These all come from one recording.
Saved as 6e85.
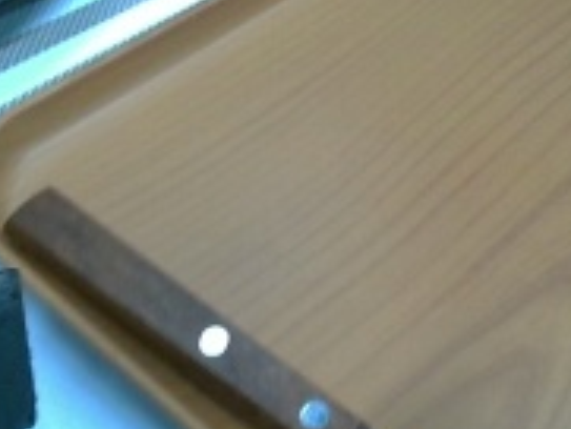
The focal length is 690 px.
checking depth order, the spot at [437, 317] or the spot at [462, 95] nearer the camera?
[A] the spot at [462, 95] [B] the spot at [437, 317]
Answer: [B] the spot at [437, 317]
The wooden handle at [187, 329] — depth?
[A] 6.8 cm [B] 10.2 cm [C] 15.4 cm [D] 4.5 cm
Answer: [C] 15.4 cm
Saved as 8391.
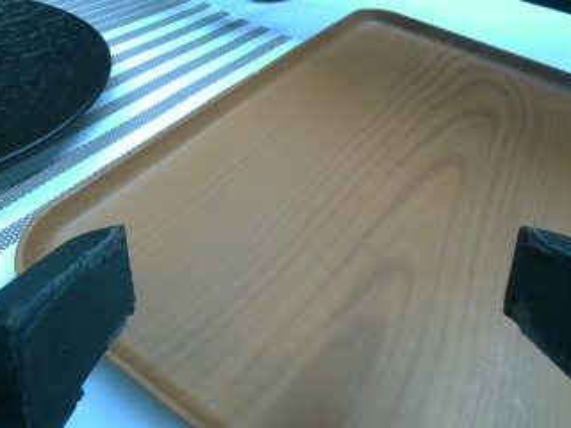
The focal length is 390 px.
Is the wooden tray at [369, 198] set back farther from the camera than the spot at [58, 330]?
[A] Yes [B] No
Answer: [A] Yes
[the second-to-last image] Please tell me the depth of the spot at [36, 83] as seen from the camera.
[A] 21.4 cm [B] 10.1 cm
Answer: [A] 21.4 cm
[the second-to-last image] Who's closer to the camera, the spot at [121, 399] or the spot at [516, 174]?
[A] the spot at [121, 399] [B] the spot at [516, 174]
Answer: [A] the spot at [121, 399]
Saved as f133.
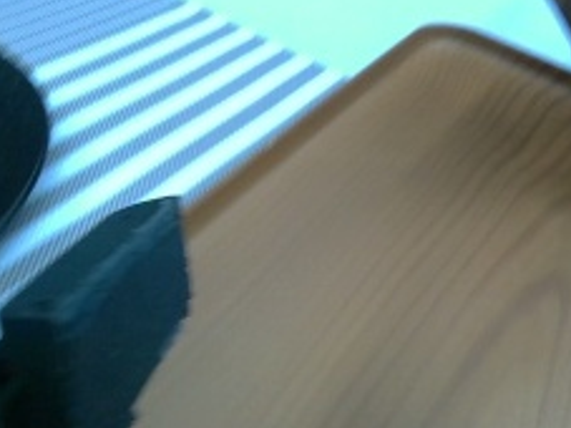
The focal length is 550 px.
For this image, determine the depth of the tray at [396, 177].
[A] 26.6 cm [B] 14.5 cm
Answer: [A] 26.6 cm
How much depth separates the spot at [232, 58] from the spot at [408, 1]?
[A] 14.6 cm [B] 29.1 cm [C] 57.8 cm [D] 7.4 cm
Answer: [D] 7.4 cm
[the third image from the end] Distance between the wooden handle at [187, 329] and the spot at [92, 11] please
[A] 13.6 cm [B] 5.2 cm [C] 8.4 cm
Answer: [A] 13.6 cm
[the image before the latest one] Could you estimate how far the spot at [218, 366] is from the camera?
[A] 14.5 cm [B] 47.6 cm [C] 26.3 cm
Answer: [A] 14.5 cm
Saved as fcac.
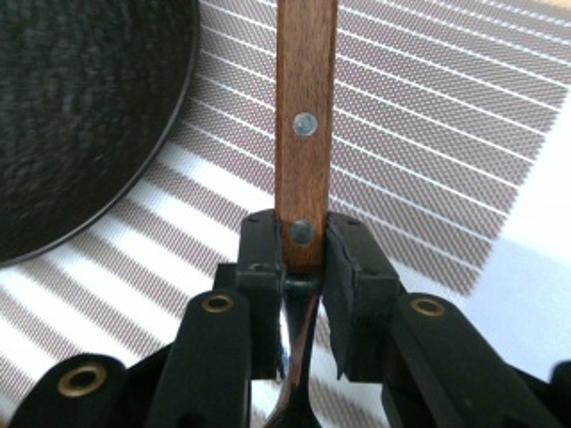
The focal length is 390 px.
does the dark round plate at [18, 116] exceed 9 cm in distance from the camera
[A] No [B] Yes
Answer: [B] Yes
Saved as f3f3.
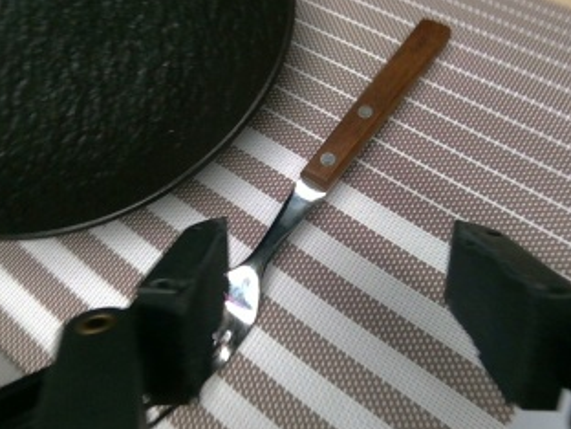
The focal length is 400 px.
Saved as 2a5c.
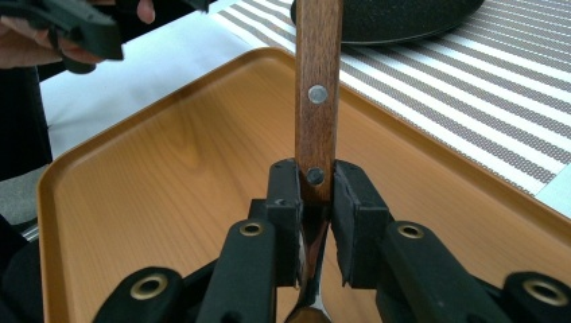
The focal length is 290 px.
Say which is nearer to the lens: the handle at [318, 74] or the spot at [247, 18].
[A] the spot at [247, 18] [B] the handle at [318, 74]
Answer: [B] the handle at [318, 74]
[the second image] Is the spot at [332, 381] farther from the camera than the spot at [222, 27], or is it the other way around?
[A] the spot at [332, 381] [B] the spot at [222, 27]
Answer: [B] the spot at [222, 27]
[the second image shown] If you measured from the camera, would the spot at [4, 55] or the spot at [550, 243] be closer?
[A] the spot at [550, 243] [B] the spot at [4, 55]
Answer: [A] the spot at [550, 243]
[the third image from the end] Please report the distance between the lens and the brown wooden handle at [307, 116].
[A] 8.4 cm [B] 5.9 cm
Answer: [A] 8.4 cm
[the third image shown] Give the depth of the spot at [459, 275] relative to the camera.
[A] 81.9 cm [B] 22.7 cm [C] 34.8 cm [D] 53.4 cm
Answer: [B] 22.7 cm
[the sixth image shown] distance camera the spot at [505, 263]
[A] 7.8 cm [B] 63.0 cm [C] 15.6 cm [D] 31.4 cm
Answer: [C] 15.6 cm
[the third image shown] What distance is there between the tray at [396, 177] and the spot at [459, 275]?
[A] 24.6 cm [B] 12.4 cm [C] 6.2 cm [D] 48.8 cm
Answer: [C] 6.2 cm
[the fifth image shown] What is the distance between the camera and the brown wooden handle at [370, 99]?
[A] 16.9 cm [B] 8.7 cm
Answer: [A] 16.9 cm
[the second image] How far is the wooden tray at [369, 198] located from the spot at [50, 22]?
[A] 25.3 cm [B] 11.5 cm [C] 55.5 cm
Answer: [A] 25.3 cm
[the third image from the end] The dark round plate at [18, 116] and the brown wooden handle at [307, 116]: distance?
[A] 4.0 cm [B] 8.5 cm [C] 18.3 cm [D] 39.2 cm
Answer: [C] 18.3 cm
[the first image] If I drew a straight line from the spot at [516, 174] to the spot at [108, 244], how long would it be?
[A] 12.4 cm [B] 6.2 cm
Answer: [A] 12.4 cm
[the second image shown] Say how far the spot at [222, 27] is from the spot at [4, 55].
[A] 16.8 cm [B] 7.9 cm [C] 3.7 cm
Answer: [A] 16.8 cm
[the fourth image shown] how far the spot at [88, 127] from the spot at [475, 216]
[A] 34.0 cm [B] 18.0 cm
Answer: [B] 18.0 cm
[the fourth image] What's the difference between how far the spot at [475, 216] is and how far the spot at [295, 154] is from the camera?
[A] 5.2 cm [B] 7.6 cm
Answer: [B] 7.6 cm
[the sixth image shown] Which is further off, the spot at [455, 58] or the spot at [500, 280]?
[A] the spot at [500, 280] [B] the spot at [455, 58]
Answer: [B] the spot at [455, 58]
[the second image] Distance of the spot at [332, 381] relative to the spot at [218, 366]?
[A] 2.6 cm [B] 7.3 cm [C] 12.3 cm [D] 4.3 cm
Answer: [D] 4.3 cm
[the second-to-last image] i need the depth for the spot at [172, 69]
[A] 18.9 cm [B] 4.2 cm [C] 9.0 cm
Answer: [A] 18.9 cm
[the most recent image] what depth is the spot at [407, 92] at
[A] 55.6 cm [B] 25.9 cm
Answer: [B] 25.9 cm
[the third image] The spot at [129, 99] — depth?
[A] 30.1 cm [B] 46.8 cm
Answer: [A] 30.1 cm
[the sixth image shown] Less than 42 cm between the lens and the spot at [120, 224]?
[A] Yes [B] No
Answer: [A] Yes
